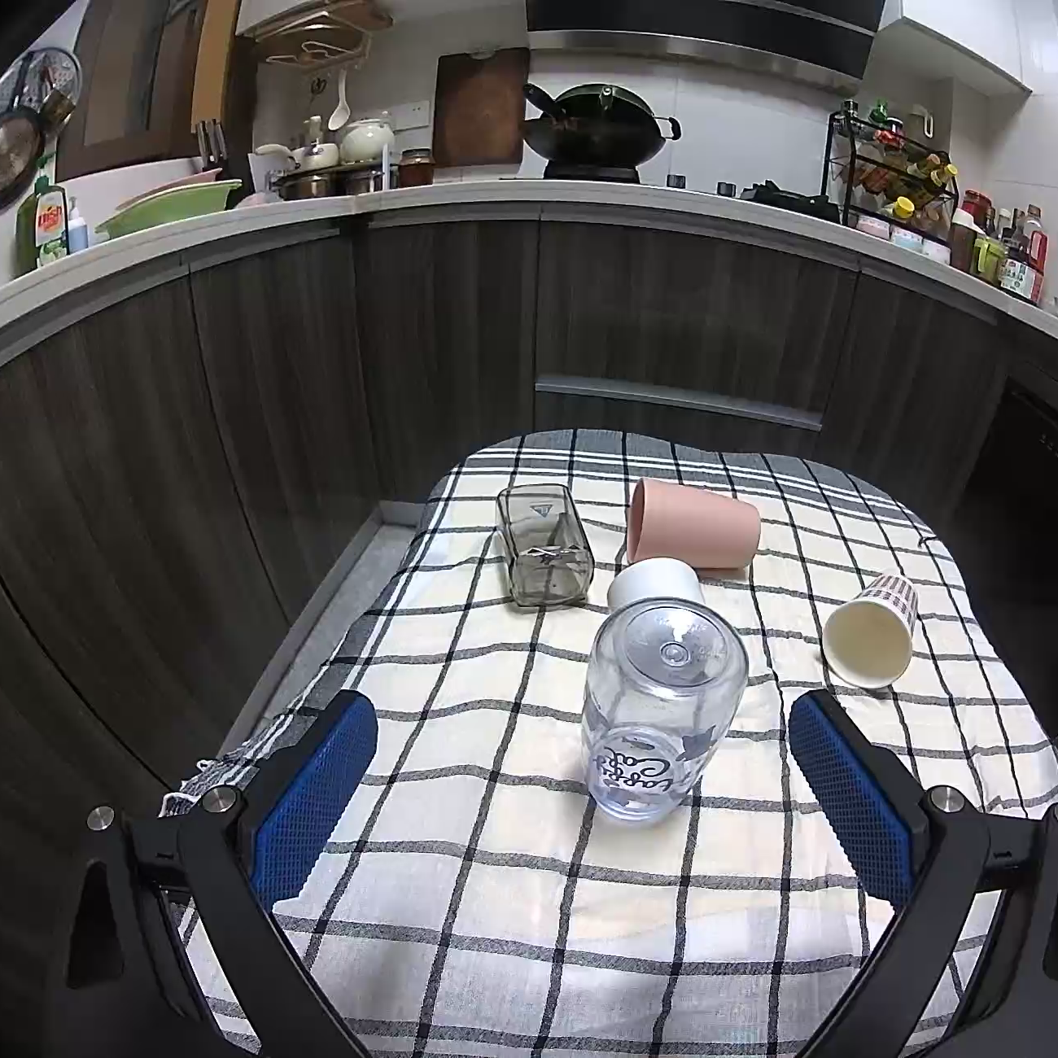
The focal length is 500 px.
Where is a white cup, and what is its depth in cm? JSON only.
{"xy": [654, 583], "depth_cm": 32.3}
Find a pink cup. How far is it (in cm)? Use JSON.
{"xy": [690, 524], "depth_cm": 39.5}
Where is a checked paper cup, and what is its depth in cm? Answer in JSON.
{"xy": [870, 639], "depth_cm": 32.1}
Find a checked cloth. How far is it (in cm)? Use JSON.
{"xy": [506, 895], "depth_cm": 21.0}
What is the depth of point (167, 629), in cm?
49.2
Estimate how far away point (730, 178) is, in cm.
104.9
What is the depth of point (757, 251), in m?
0.72
